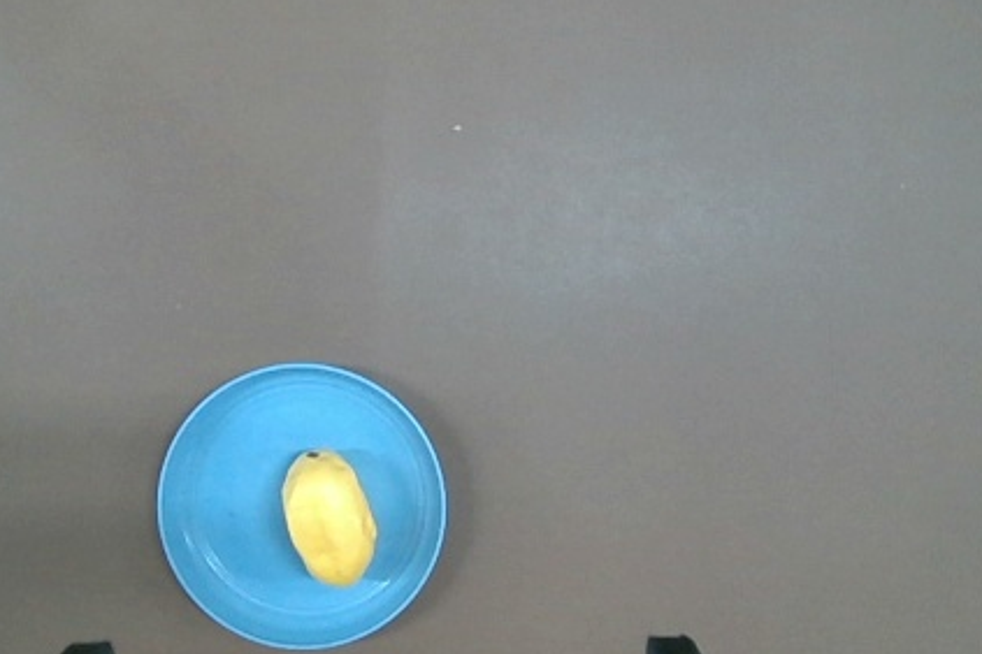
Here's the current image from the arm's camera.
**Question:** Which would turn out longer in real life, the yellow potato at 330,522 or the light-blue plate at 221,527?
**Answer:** The light-blue plate.

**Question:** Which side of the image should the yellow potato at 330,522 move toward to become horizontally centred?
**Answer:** Right.

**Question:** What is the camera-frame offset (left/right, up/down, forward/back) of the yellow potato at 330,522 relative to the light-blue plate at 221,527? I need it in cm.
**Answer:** 8.3 cm right, 1.6 cm up and 5.6 cm back.

